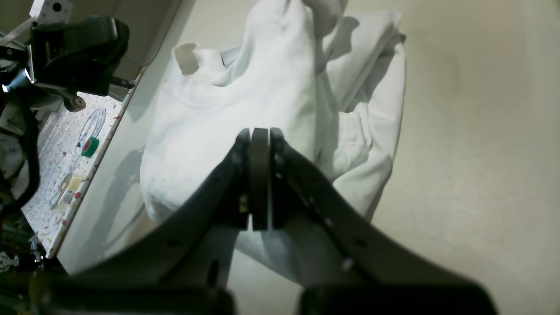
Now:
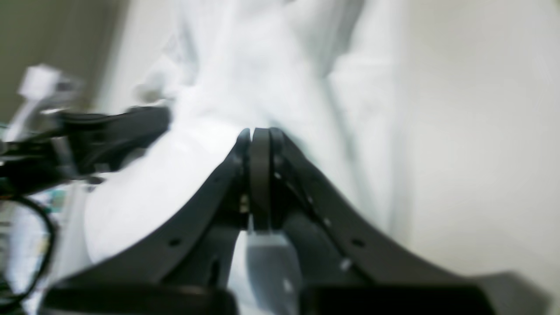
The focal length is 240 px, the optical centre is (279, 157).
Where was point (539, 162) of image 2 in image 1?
[502, 202]
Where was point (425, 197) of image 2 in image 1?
[422, 208]
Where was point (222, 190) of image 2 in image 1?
on the gripper
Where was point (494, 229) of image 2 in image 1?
[461, 239]
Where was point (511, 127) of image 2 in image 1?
[491, 176]
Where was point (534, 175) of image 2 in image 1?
[496, 210]
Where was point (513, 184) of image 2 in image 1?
[482, 212]
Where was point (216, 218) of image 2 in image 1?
on the gripper
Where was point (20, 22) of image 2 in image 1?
out of view
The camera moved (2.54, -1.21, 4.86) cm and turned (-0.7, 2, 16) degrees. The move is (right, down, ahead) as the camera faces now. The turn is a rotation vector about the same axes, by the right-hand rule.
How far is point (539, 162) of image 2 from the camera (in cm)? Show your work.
Same point in image 1: (502, 202)
Lens distortion: small
Without the rotation = (502, 202) rotated by (0.7, -2, -16) degrees = (490, 138)
Parallax in x = 490 - 539 = -49 px
Pixels from centre = 490 - 279 = 211 px
Depth = (focal length · move right - pixels from centre · move ahead) / parallax = (240 · 2.54 - 211 · 4.86) / (-49) = (609.6 - 1025.46) / (-49) = -415.86 / (-49) = 8.5 cm
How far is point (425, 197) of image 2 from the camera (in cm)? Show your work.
Same point in image 1: (422, 208)
Lens distortion: small
Without the rotation = (422, 208) rotated by (0.7, -2, -16) degrees = (419, 165)
Parallax in y = 165 - 197 = -32 px
Pixels from centre = 165 - 157 = 8 px
Depth = (focal length · move down - pixels from centre · move ahead) / parallax = (240 · (-1.21) - 8 · 4.86) / (-32) = (-290.4 - 38.88) / (-32) = -329.28 / (-32) = 10.3 cm
